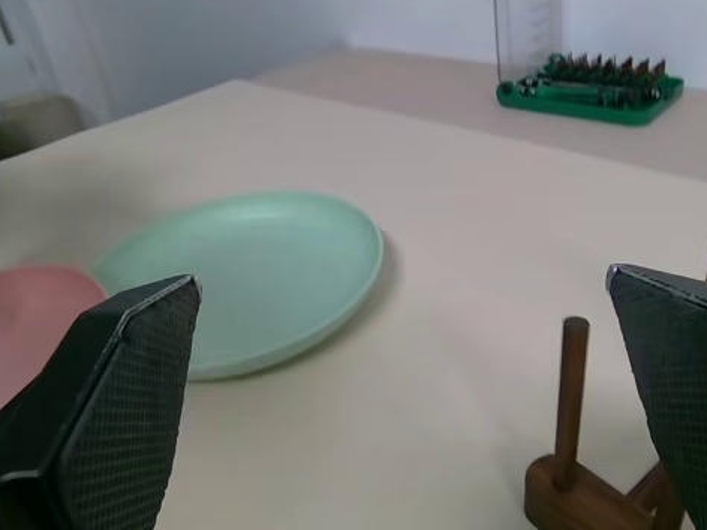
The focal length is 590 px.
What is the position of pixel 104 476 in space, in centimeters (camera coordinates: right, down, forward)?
(-2.7, 2.3, 6.4)

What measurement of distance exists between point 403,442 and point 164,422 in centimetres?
19.5

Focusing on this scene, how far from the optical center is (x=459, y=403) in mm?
276

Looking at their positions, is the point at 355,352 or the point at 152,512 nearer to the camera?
the point at 152,512

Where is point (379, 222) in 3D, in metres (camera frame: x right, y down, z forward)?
(0.019, -0.031, 0.429)

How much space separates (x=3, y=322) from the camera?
0.343 meters

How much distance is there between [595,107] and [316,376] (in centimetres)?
39.1

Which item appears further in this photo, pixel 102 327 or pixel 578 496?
pixel 578 496

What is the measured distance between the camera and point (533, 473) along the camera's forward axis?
0.222 meters

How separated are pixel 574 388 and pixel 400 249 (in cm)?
22.2

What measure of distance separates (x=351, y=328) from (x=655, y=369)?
24.9 centimetres

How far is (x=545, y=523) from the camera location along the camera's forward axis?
0.710 ft

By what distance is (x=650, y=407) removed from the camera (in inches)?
3.55

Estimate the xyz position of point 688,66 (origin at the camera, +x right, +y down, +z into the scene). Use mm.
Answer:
(331, -196, 576)

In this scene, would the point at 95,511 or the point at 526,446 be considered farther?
the point at 526,446

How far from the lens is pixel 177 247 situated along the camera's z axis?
0.418 m

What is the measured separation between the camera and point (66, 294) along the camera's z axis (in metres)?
0.335

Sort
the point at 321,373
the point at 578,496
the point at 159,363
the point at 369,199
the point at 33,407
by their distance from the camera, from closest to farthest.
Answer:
the point at 33,407 < the point at 159,363 < the point at 578,496 < the point at 321,373 < the point at 369,199

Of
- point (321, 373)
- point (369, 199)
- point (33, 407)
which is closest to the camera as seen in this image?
point (33, 407)

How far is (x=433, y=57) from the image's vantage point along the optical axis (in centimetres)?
77.8

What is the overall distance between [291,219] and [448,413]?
0.662 feet

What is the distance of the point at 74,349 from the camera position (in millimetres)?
69

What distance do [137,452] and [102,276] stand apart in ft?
1.121
